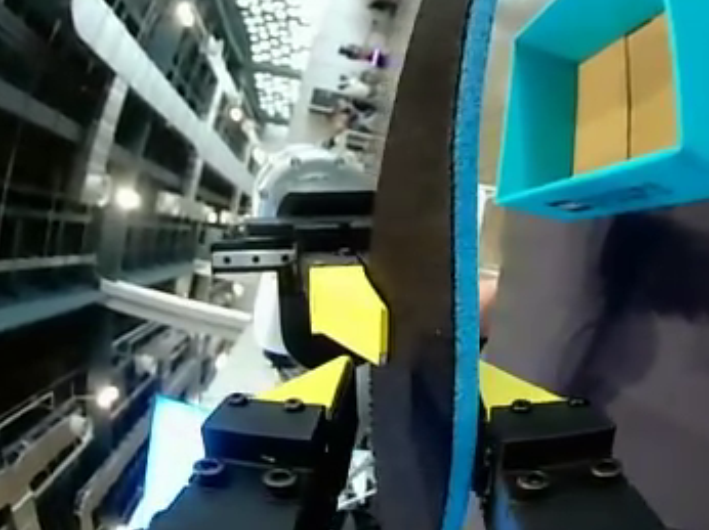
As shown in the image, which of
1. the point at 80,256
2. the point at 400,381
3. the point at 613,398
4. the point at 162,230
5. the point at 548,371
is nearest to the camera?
the point at 400,381

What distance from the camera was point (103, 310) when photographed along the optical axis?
21.734 ft

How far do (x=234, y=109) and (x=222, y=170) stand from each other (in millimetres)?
1262

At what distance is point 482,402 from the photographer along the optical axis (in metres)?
0.094

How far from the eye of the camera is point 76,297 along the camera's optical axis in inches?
232.15

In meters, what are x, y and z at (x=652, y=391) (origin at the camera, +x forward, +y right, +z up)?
(0.405, 0.339, -0.164)

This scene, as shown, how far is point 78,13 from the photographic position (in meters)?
4.507

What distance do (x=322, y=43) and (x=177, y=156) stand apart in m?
3.691

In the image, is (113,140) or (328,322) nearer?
(328,322)

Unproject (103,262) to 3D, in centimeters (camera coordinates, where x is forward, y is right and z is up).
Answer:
(674.1, -445.4, -11.7)

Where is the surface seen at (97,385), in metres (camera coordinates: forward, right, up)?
(6.513, -4.590, -2.278)

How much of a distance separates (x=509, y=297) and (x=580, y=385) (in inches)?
11.66

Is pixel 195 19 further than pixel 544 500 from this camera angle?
Yes

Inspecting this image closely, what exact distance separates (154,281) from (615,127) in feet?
28.264

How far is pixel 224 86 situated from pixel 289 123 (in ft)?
5.451

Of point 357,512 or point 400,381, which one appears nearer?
point 400,381

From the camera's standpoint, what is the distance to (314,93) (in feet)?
24.452

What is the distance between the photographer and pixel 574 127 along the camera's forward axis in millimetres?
635

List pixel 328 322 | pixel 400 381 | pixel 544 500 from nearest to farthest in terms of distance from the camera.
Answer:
1. pixel 544 500
2. pixel 400 381
3. pixel 328 322

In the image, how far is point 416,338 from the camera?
0.355 ft

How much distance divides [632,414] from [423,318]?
1.611ft

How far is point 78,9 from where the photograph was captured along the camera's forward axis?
4.477 m

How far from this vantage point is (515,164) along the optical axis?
2.033ft
